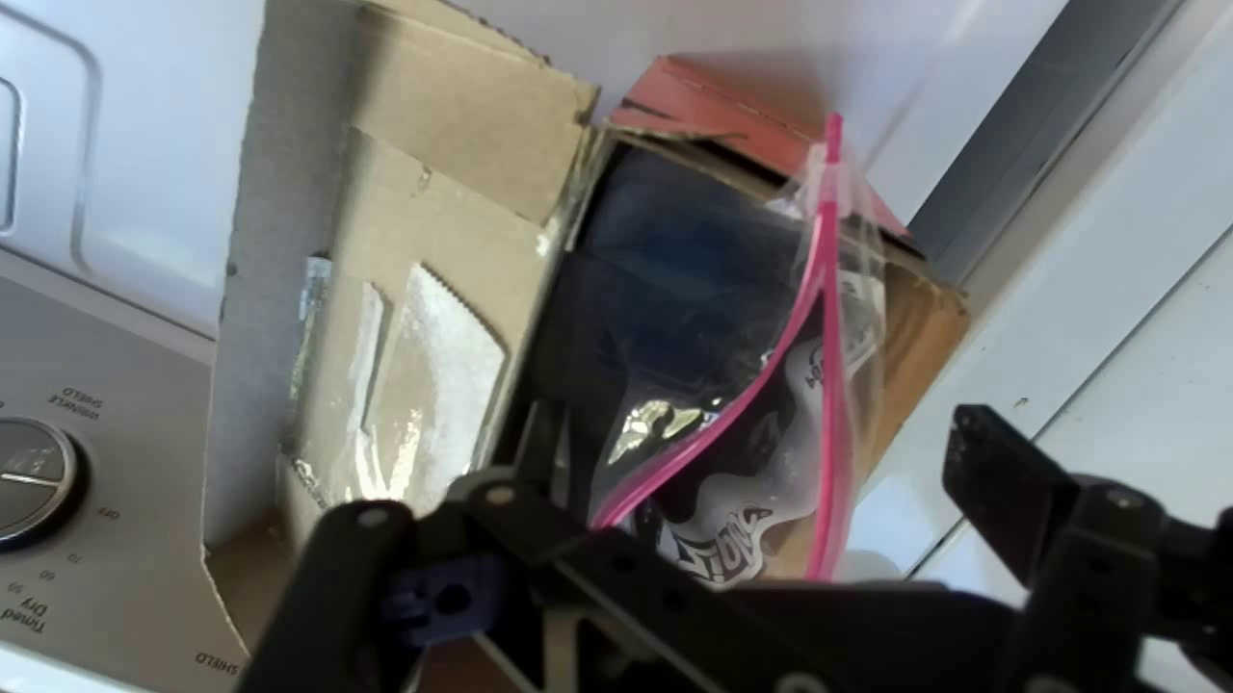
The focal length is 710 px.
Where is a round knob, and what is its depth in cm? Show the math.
Location: (40, 460)
Edge pixels: (42, 422), (42, 536)
Apparent size = 536 - 422 = 114 px
Actual size ≈ 5.8 cm
Distance from the camera = focal length × actual size / apparent size = 710 × 5.8 / 114 = 36.1 cm
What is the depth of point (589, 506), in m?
0.216
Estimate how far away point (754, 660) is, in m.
0.072
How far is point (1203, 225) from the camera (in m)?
0.368
